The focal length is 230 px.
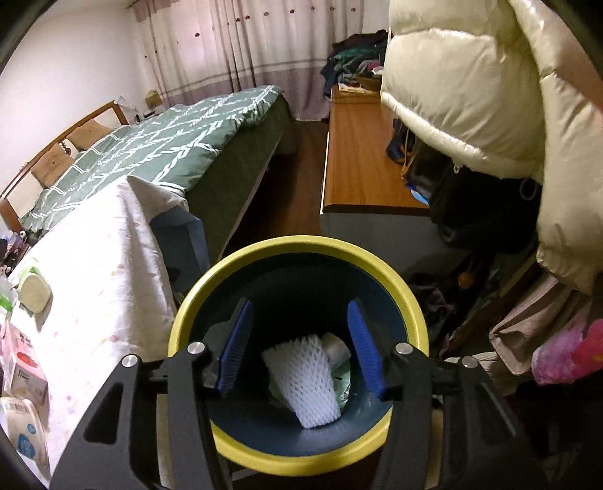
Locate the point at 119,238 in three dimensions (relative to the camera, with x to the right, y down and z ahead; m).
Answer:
(-0.218, -0.010, 0.218)

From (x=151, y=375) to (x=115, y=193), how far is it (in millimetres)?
335

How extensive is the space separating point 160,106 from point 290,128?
2150 mm

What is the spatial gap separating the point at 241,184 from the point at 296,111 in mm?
1874

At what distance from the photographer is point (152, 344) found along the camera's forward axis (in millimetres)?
179

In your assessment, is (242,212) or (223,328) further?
(242,212)

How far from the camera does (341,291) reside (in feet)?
0.876

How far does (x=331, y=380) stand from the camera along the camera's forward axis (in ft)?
0.899

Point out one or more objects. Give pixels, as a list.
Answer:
- white foam mesh fruit sleeve (302,381)

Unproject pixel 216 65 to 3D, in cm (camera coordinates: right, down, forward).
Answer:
(-99.6, -218.2, 201.4)

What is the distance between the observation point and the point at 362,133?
0.740 m

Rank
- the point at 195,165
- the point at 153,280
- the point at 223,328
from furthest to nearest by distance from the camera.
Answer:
the point at 195,165 → the point at 153,280 → the point at 223,328

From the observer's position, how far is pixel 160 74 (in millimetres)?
2016

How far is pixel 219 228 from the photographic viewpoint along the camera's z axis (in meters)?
0.879

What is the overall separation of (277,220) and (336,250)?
3.875 feet

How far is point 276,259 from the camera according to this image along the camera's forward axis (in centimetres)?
26.0

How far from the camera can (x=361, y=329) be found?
9.5 centimetres
